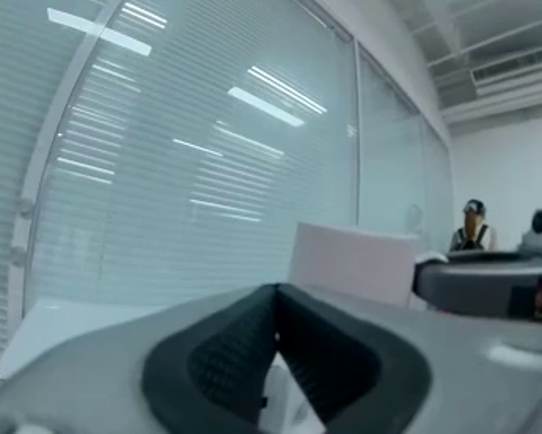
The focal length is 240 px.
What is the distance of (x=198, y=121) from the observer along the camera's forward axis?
2.075 ft

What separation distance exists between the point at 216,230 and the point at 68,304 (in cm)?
42.0

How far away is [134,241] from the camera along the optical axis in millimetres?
538

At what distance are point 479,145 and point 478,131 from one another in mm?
219

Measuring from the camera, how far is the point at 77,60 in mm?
397

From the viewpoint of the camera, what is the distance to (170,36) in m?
0.549

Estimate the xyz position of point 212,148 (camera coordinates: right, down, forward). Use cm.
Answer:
(-17.3, -19.9, 66.5)

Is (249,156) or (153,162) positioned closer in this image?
(153,162)

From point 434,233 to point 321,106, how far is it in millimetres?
1812

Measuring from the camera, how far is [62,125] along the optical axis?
0.404 m

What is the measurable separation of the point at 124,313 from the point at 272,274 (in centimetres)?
46.5

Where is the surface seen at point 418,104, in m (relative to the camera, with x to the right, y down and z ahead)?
(1.442, -1.022, 1.904)

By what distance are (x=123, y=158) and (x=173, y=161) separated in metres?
0.132

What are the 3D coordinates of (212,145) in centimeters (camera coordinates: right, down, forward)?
(-17.3, -20.9, 66.5)

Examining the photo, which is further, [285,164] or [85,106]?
[285,164]

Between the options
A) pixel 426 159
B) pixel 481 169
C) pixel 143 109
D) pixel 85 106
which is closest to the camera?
pixel 85 106

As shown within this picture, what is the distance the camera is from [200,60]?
62.0 centimetres

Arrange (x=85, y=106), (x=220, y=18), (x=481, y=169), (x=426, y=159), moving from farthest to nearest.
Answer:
(x=481, y=169) > (x=426, y=159) > (x=220, y=18) > (x=85, y=106)

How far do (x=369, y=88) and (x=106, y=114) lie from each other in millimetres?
1460

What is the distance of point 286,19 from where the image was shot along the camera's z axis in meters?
0.855

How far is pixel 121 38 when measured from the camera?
46.2cm

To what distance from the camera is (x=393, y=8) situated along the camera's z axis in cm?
183.1
